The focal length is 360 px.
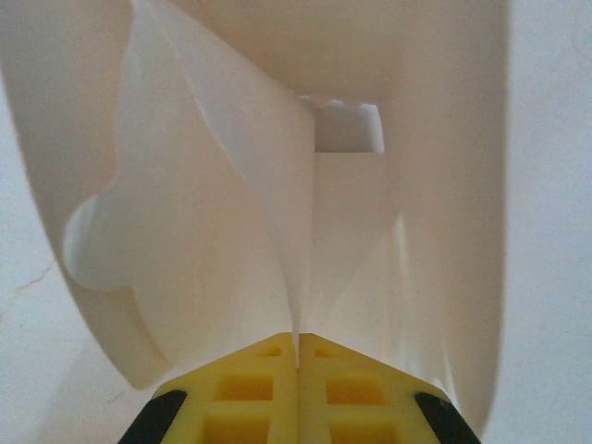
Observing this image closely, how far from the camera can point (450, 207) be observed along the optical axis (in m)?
0.163

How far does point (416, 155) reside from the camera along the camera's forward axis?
0.159 m

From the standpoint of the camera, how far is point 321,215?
0.527 feet

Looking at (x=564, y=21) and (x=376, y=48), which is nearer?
(x=376, y=48)

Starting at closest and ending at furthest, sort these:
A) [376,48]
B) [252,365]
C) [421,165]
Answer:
[252,365] < [376,48] < [421,165]

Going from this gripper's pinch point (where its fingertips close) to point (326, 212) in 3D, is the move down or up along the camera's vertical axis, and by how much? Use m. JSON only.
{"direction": "up", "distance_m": 0.038}

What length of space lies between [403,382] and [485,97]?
0.484 feet

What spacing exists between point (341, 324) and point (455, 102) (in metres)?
0.112

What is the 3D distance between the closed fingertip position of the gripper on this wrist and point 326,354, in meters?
0.016

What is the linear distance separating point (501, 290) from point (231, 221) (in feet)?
0.412

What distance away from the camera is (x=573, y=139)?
0.168 meters

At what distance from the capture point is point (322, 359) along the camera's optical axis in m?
0.075

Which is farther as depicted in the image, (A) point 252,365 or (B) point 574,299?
(B) point 574,299

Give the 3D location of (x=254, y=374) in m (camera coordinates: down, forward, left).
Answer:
(0.030, 0.071, 0.008)

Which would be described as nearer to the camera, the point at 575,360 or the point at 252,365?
the point at 252,365

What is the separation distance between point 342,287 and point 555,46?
150 millimetres

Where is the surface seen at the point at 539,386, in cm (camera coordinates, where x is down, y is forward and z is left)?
(7.5, 16.4, -11.2)

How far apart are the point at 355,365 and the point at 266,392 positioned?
0.018 metres

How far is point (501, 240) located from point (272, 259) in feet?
0.344

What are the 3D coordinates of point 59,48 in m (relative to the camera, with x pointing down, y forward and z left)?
(-0.076, 0.157, 0.102)

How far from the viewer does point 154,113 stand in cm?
15.7

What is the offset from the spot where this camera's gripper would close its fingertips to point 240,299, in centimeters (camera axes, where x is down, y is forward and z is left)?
(-0.1, 6.0, 2.4)

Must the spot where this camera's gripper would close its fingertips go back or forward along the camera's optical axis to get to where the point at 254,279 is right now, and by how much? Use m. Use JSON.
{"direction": "forward", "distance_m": 0.061}

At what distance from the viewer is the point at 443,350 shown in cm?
16.5

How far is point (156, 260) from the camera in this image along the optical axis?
0.507ft

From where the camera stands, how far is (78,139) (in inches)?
6.15

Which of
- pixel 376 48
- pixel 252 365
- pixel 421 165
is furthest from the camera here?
pixel 421 165
